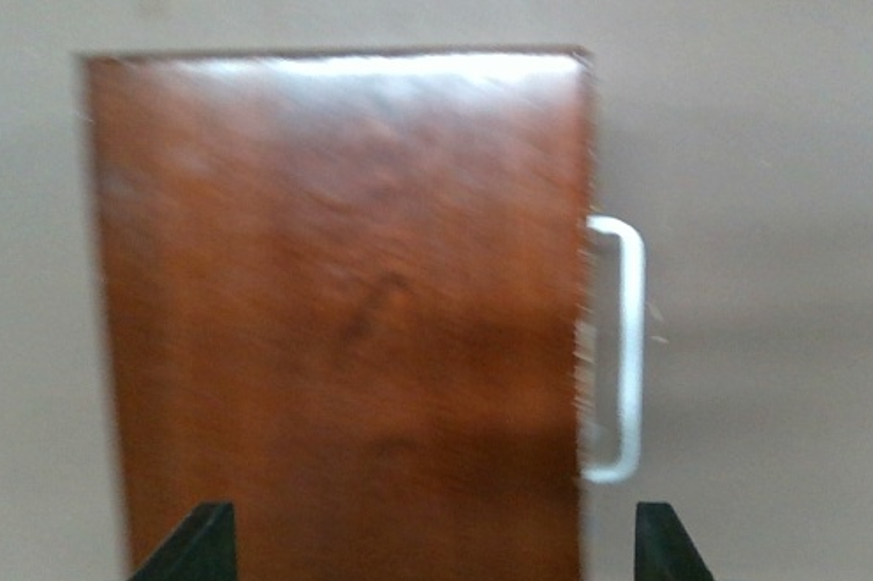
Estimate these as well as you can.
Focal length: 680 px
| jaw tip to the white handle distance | 16.8 in |
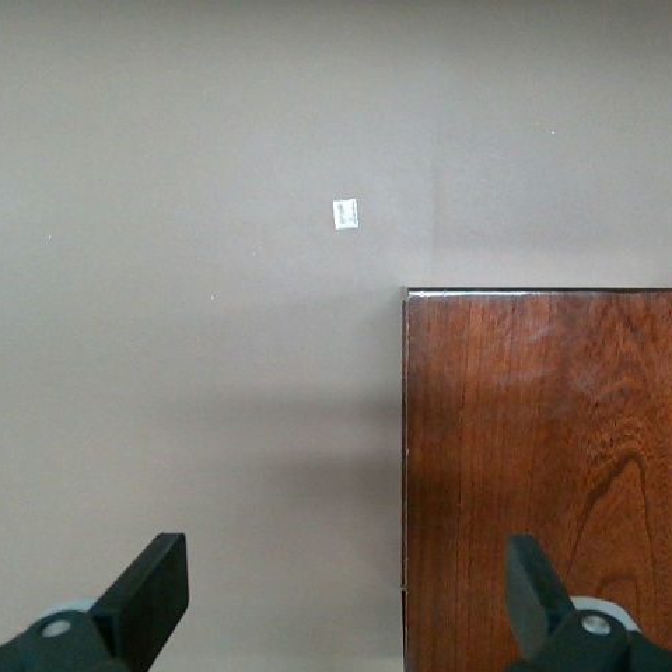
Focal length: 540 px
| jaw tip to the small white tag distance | 17.6 in |
